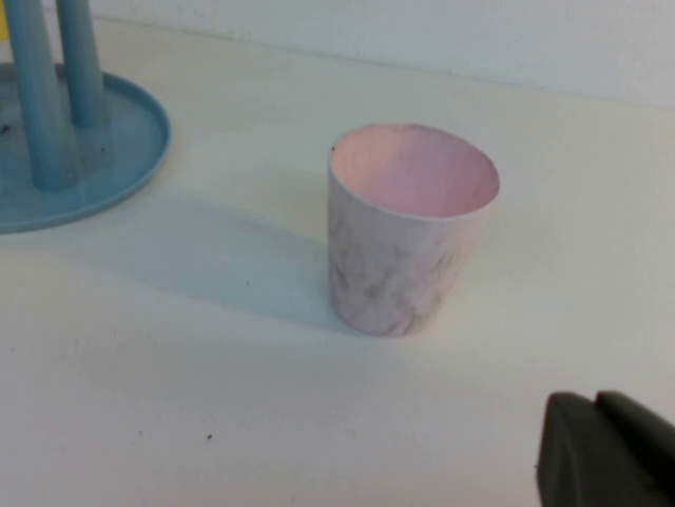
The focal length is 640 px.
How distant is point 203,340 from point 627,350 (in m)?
0.212

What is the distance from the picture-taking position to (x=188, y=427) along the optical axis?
0.262 metres

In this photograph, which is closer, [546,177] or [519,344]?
[519,344]

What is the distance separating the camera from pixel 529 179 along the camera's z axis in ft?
1.464

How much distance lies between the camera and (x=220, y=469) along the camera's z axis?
250 millimetres

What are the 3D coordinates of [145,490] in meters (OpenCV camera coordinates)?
(-0.071, 0.083, 0.240)

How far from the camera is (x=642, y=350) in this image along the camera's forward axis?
1.082 ft

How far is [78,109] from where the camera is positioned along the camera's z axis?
415 mm

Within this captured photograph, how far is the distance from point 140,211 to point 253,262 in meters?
0.075

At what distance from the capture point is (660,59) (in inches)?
21.42

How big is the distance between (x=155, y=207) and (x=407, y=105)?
23.5 centimetres

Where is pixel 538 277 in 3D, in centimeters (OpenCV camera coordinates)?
(11.5, 0.6, 36.4)

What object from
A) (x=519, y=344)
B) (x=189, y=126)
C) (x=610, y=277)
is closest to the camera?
(x=519, y=344)

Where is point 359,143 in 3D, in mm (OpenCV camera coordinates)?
(11, -58, 299)

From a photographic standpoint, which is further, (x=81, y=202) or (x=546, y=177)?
(x=546, y=177)

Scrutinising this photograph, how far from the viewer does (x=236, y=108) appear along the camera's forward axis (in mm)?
470

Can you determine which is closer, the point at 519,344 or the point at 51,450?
the point at 51,450

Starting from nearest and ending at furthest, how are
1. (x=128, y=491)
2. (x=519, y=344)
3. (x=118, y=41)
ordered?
(x=128, y=491) < (x=519, y=344) < (x=118, y=41)

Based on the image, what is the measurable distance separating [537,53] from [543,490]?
0.506m

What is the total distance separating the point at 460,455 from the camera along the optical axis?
0.268 metres

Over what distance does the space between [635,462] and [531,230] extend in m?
0.321

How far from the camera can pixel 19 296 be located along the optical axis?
0.304m

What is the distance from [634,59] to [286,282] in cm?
39.5
